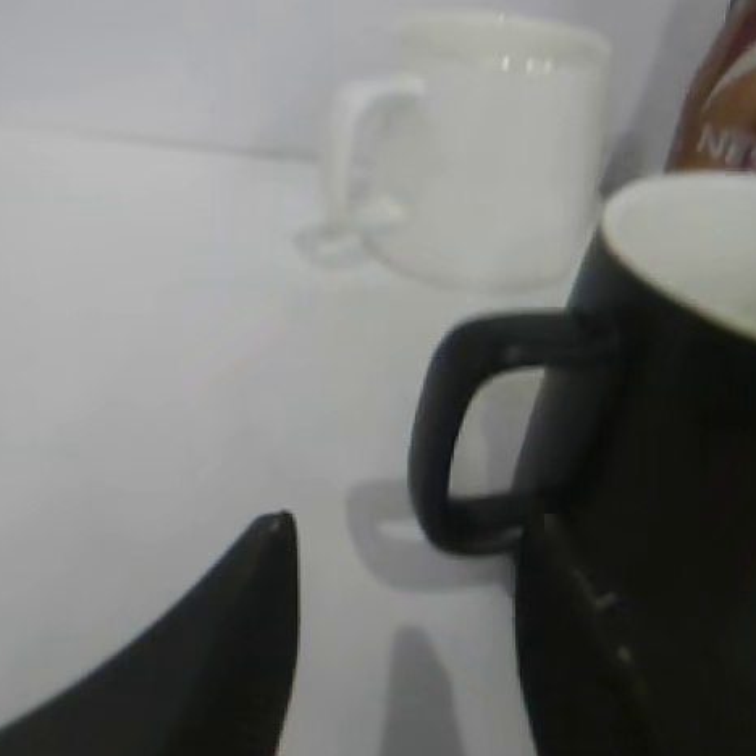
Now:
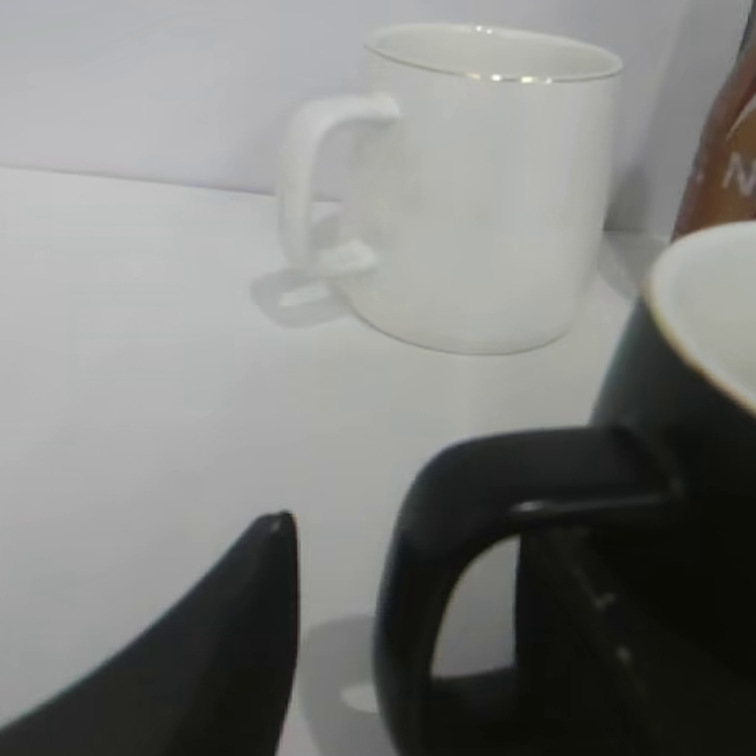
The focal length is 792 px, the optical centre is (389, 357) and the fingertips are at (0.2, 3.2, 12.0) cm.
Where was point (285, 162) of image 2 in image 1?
[328, 132]
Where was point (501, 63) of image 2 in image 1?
[509, 51]
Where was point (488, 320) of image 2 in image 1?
[494, 263]
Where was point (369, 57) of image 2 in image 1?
[398, 46]
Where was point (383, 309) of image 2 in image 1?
[406, 254]
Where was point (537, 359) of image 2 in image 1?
[536, 296]
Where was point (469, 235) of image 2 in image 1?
[479, 193]
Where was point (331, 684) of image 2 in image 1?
[372, 520]
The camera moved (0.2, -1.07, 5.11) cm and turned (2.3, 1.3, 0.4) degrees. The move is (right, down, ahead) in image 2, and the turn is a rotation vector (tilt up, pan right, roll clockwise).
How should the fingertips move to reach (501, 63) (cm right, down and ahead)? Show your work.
Match in image 1: (509, 51)
Lens distortion: small, but there's too little parallax to triangulate reliably
Estimated depth ≈ 28.2 cm
Right of the camera = (x − centre x) × depth ÷ focal length = (501 − 389) × 28.2 ÷ 792 = 4.0 cm
Down from the camera = (y − centre y) × depth ÷ focal length = (63 − 357) × 28.2 ÷ 792 = -10.5 cm
From the fingertips = (right, down, depth) − fingertips = (4.0, -10.5, 28.2) − (0.2, 3.2, 12.0) = (3.8, -13.7, 16.2) cm
If I closed now, would that point be between the fingertips? no
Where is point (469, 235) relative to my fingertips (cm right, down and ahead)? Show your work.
Match in image 1: (479, 193)
Lens distortion: small, but there's too little parallax to triangulate reliably
Estimated depth ≈ 23.7 cm
Right of the camera = (x − centre x) × depth ÷ focal length = (469 − 389) × 23.7 ÷ 792 = 2.4 cm
Down from the camera = (y − centre y) × depth ÷ focal length = (235 − 357) × 23.7 ÷ 792 = -3.7 cm
From the fingertips = (right, down, depth) − fingertips = (2.4, -3.7, 23.7) − (0.2, 3.2, 12.0) = (2.2, -6.9, 11.7) cm
If I closed now, would that point be between the fingertips? no
